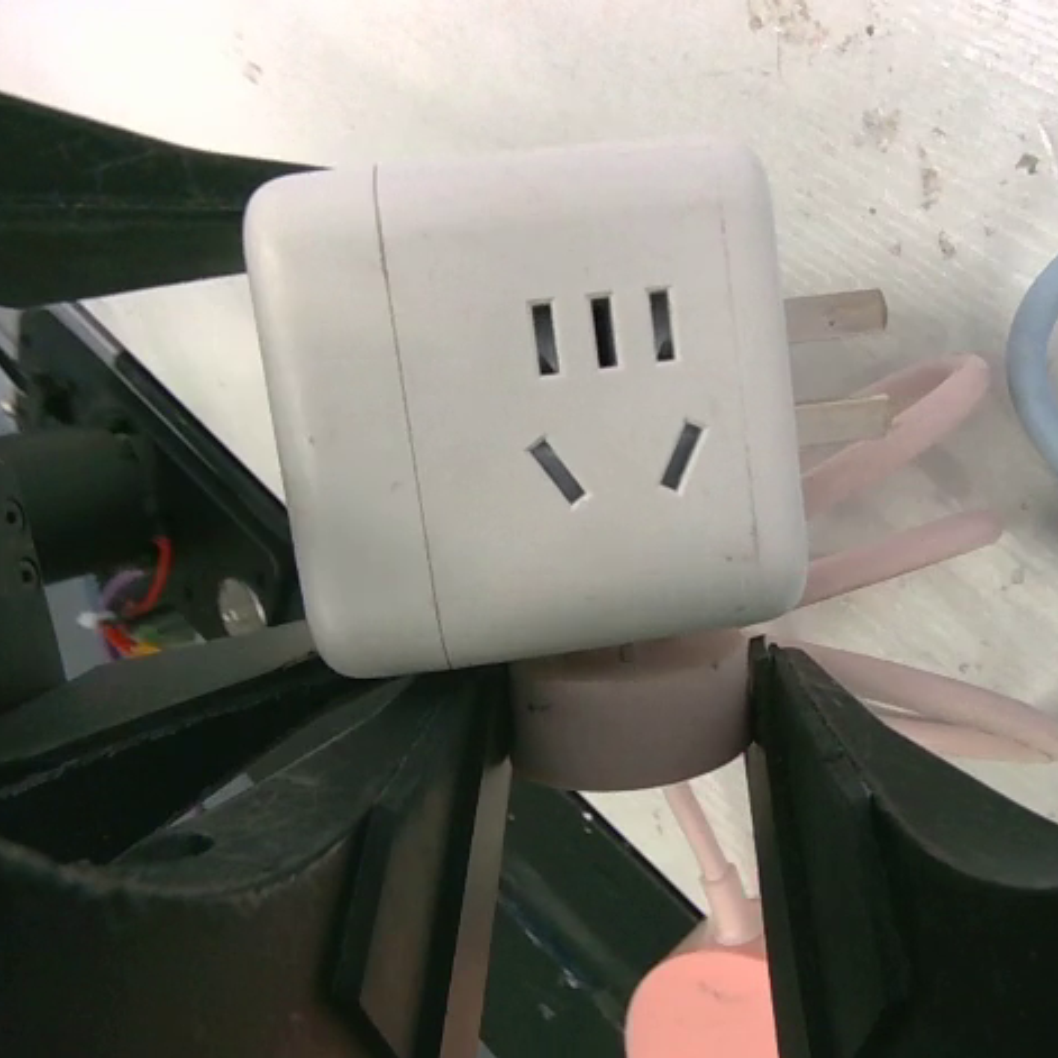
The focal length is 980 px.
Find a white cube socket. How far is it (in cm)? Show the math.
Location: (522, 302)
Edge pixels: (276, 434), (788, 363)
Apparent size = sqrt((788 - 276)**2 + (434 - 363)**2) = 517 px
Physical size ~ 5.6 cm
Depth = focal length * physical size / apparent size = 980 * 5.6 / 517 = 10.6 cm
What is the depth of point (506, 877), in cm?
34.7
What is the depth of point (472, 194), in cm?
10.2
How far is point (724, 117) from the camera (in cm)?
23.0
